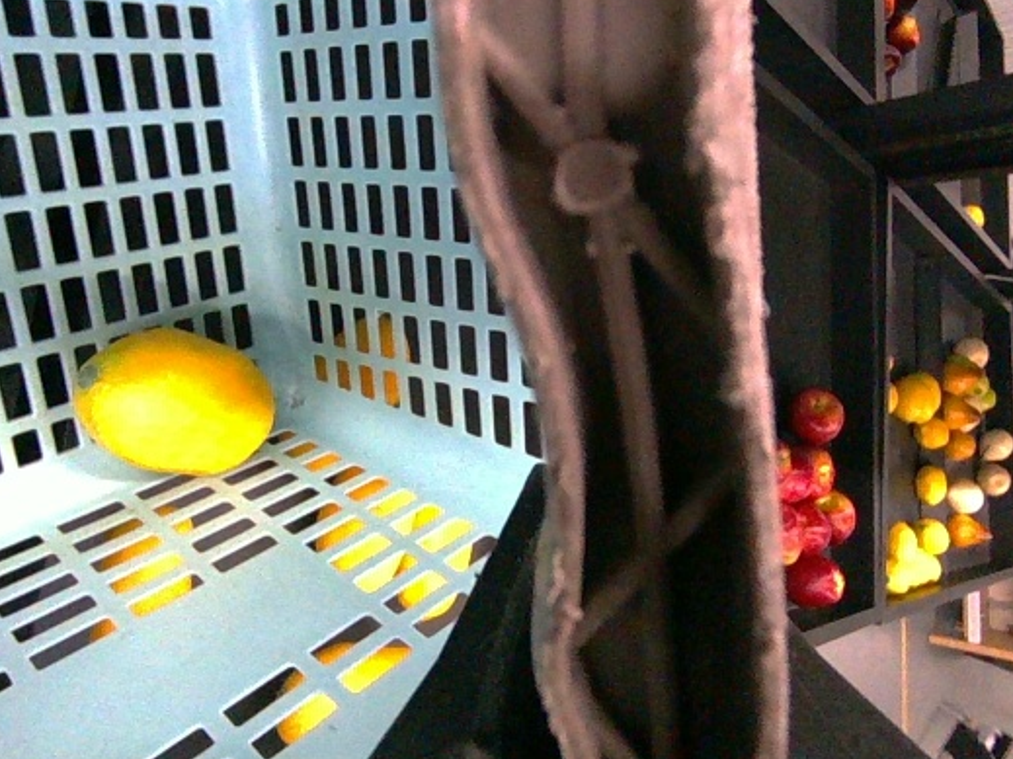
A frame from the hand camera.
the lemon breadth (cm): 7
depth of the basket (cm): 28
